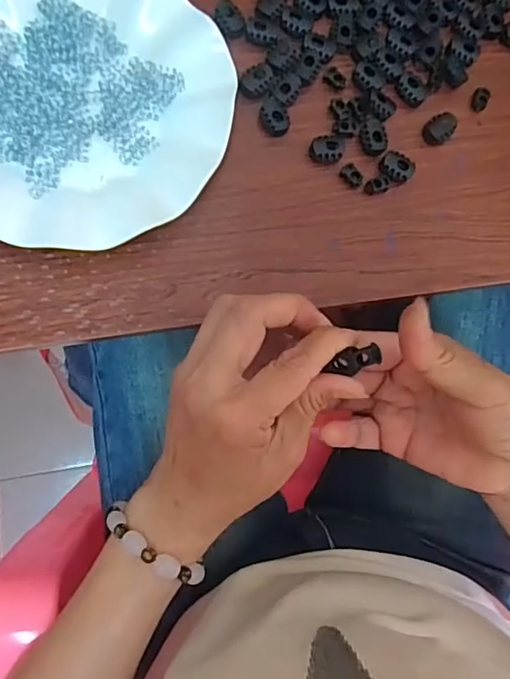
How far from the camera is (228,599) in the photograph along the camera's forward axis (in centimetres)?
32.4

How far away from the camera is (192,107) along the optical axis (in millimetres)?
323

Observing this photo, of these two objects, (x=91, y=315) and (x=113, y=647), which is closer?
(x=113, y=647)

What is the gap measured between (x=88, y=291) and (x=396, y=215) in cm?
20.3

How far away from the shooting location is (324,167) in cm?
34.9

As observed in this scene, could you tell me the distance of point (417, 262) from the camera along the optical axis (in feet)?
1.14

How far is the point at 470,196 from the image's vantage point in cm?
36.1

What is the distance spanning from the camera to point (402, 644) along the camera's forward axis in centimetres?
23.3

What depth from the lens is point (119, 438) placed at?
1.350ft

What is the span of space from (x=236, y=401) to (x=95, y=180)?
170 millimetres

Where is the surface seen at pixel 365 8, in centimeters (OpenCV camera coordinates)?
(7.3, -22.1, 35.7)

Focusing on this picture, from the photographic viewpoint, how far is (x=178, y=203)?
1.010 ft

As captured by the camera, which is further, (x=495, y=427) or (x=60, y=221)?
(x=60, y=221)

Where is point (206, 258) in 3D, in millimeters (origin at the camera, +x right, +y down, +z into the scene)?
(-30, -50, 327)

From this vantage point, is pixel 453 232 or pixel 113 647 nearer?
pixel 113 647

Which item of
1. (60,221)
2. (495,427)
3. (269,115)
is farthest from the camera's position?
(269,115)

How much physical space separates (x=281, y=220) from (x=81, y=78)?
147mm

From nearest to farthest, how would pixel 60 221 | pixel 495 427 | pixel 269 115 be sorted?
pixel 495 427 → pixel 60 221 → pixel 269 115

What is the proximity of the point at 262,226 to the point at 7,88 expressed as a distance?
0.17 meters

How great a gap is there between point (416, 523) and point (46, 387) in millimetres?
586

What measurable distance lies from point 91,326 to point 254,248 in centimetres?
11.1

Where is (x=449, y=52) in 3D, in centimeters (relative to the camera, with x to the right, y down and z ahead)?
(13.1, -19.4, 36.3)

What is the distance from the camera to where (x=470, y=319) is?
1.452 ft
